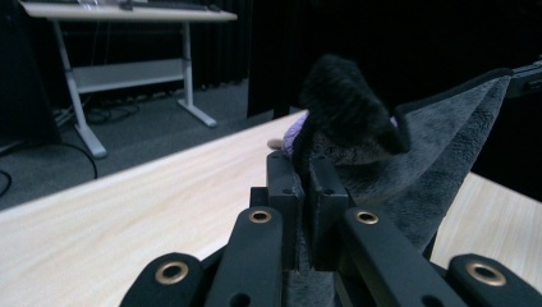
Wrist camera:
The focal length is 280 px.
Operator: Along the viewing direction, how far away is the spot at (228,67)?
Robot: approx. 2.73 m
Operator: How far would I have to move to get from the spot at (21,41) to the spot at (196,69) in a straight line?
Robot: approx. 1.42 m
Operator: Does the spot at (196,69) lie beyond 5.4 m of the camera?
Robot: no
Operator: Which object lies further away from the lens, the spot at (166,17) or the spot at (221,134)?
Robot: the spot at (221,134)
Operator: Taking depth into account, what's the distance between the spot at (230,45) and the spot at (166,17)?
Robot: approx. 1.23 m
Operator: The spot at (21,41) and the spot at (230,45): how much farther off is the second one?
Robot: approx. 1.48 m
Operator: is the spot at (288,17) further away than 2 m from cam
Robot: no
Operator: how far apart the spot at (221,134) and the spot at (228,67)
Robot: approx. 1.08 m
